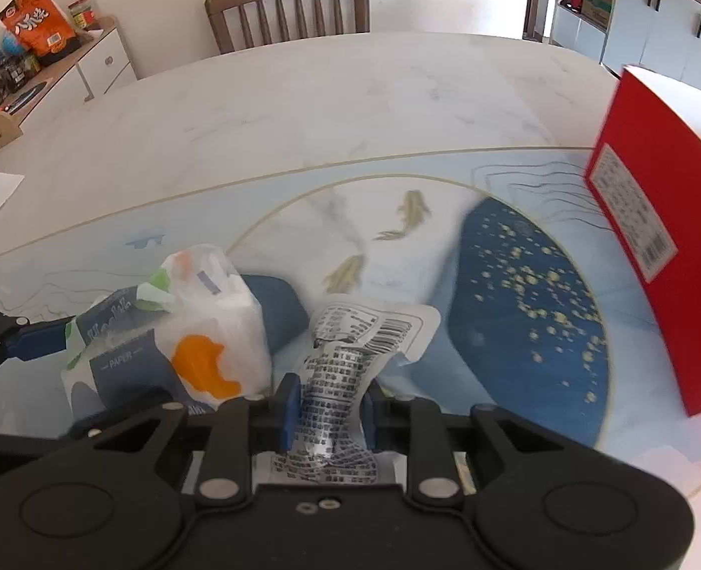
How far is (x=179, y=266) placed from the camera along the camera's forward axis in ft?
0.466

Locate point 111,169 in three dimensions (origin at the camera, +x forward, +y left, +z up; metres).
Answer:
(0.305, 0.238, 0.118)

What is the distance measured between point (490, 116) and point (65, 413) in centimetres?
41.4

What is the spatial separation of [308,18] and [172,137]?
0.856 meters

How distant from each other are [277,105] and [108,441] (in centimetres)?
34.2

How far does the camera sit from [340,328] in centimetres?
14.5

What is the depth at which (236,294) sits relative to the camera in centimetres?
14.7

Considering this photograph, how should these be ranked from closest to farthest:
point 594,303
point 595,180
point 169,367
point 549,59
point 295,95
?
point 169,367, point 594,303, point 595,180, point 295,95, point 549,59

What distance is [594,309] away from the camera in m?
0.196

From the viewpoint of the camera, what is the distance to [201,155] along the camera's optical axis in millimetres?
296

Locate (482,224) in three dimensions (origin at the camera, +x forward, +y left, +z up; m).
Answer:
(0.235, -0.088, 0.040)

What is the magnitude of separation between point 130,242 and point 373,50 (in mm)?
360

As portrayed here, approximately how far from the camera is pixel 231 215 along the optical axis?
0.826 ft

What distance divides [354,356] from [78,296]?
221 mm

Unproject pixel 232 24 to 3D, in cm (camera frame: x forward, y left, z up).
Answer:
(84.4, 32.9, 75.8)

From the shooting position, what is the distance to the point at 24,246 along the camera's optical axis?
0.856 ft

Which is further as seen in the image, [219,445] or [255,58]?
[255,58]

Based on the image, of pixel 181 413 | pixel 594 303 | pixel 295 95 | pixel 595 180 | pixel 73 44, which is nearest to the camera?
pixel 181 413

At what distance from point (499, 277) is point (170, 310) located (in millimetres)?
179

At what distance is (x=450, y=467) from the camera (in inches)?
2.45

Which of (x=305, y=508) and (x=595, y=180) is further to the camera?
(x=595, y=180)

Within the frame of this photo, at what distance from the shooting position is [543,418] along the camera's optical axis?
0.539ft
